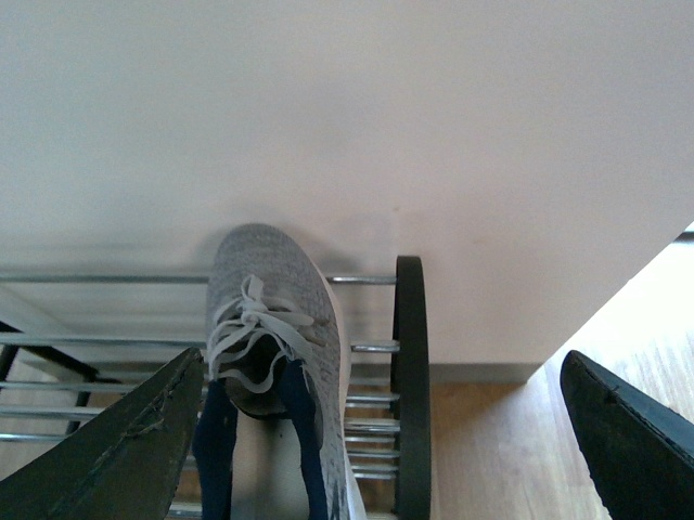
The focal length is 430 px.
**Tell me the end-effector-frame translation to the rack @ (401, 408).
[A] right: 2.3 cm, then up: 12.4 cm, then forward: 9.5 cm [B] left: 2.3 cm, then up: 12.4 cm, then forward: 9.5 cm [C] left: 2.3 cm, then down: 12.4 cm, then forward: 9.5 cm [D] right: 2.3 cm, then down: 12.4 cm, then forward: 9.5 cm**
D

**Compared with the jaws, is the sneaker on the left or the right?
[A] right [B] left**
B

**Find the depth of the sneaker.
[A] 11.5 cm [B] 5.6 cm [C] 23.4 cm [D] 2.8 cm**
C

